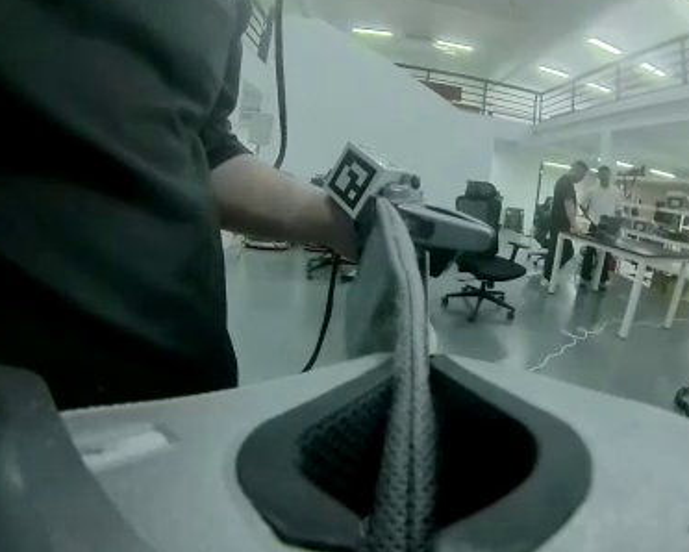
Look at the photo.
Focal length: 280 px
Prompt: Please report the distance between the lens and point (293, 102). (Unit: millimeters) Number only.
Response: 3344

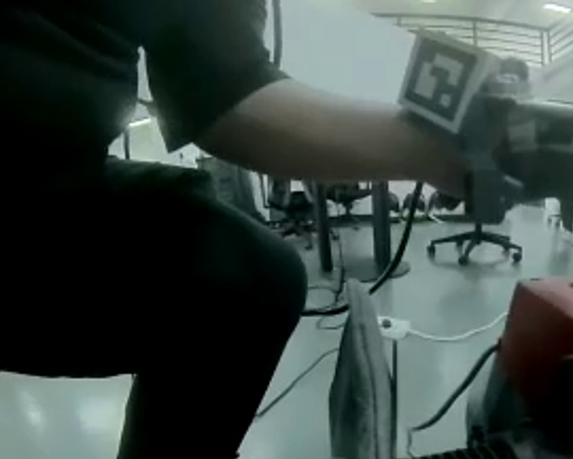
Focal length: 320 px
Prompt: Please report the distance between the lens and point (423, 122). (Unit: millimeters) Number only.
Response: 236

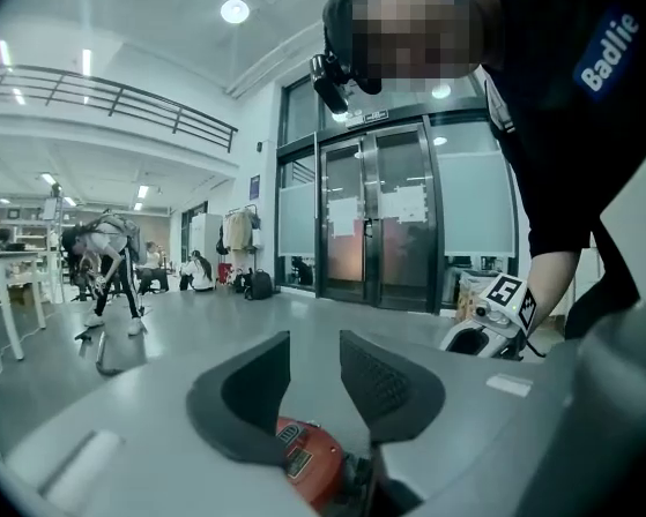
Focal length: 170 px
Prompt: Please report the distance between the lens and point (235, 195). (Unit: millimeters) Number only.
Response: 3275

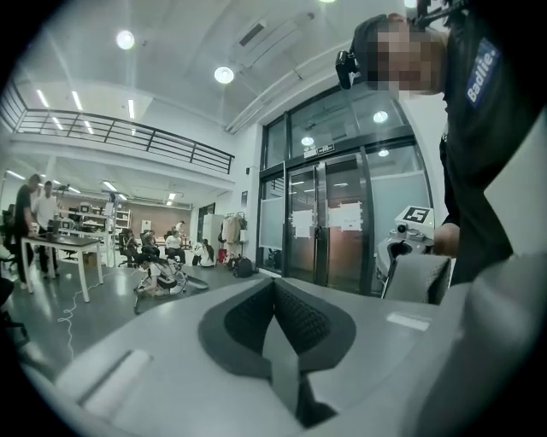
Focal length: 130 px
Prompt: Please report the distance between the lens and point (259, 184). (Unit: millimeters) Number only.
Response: 3486

